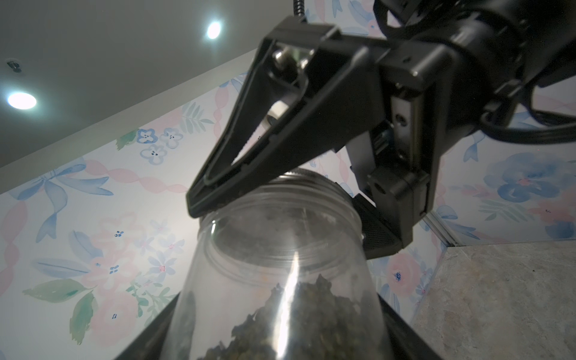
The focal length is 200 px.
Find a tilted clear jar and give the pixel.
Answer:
(280, 280)

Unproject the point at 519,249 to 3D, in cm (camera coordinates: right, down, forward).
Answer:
(62.7, 16.4, 53.3)

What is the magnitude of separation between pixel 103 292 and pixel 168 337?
0.55 metres

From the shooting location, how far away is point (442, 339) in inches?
19.69

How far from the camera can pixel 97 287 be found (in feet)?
1.44

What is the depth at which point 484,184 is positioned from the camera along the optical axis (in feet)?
1.92

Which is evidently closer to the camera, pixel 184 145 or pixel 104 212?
pixel 104 212

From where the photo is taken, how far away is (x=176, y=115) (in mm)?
613

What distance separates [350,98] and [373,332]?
68 mm

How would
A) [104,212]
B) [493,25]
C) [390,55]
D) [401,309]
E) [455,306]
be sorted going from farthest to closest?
[401,309], [455,306], [104,212], [493,25], [390,55]

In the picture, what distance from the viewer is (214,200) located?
0.249ft

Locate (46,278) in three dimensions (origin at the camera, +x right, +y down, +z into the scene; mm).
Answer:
(-495, 185, 417)

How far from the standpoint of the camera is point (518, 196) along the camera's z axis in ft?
1.78

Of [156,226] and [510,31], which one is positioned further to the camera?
[156,226]

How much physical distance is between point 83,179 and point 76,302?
0.26m

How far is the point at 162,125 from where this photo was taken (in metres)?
0.59

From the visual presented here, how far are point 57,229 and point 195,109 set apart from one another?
43.1 cm

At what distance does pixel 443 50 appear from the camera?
6.1 cm
